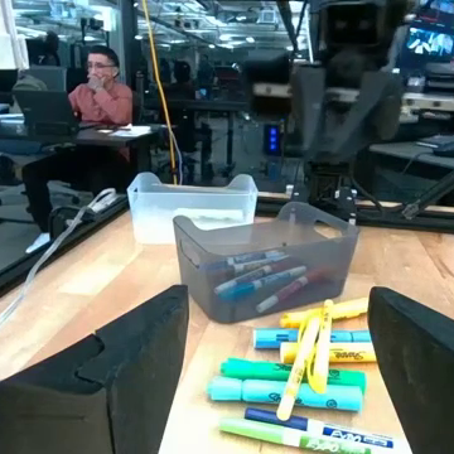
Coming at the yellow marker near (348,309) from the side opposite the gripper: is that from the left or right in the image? right
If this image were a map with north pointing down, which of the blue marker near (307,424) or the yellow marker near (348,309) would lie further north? the blue marker
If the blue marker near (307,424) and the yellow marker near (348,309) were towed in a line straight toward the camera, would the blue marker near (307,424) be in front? yes
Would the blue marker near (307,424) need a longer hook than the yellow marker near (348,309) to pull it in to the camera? no
